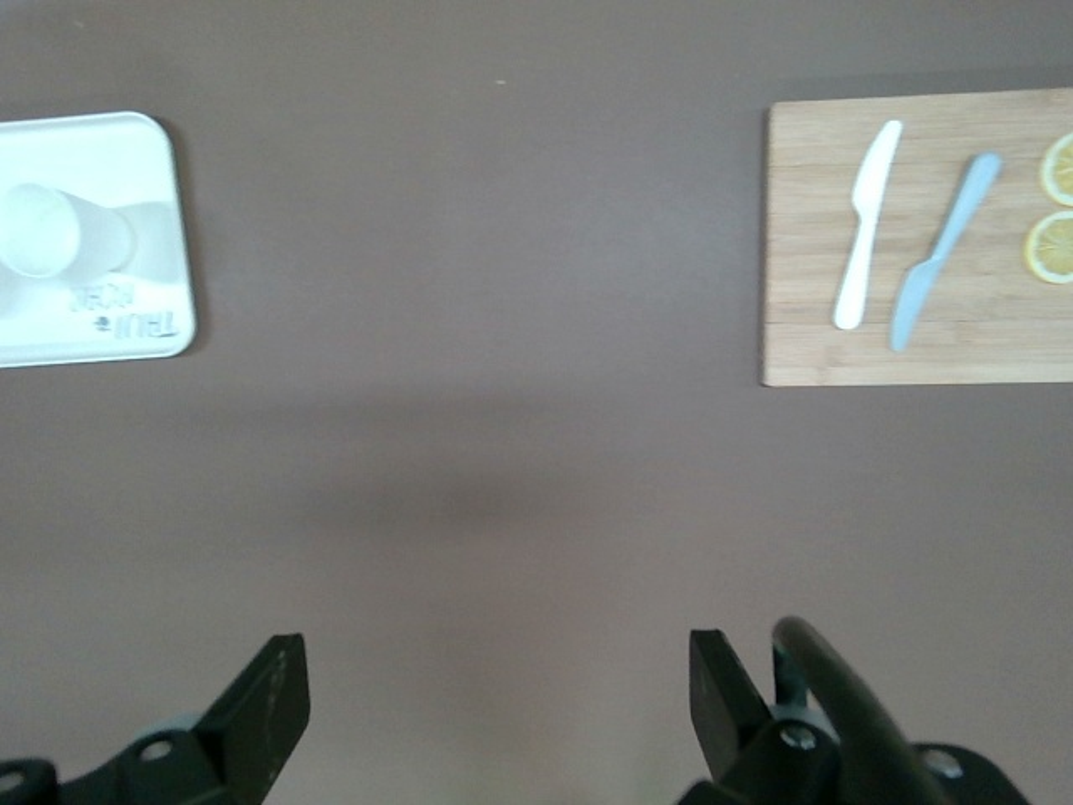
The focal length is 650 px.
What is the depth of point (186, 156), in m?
0.589
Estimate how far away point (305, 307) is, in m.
0.601
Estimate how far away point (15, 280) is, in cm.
61.6
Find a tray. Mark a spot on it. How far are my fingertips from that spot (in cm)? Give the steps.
Where the fingertips would meet: pixel (497, 641), depth ≈ 16.4 cm
Tray: pixel (143, 317), depth ≈ 61.1 cm
Forward = object depth - fingertip depth = 61.1 - 16.4 = 44.7 cm
Right of the fingertips ≈ -36.6 cm
Down from the fingertips ≈ -14.3 cm
Straight-line distance = √(forward² + right² + down²) = √(44.7² + (-36.6)² + (-14.3)²) = 59.5 cm
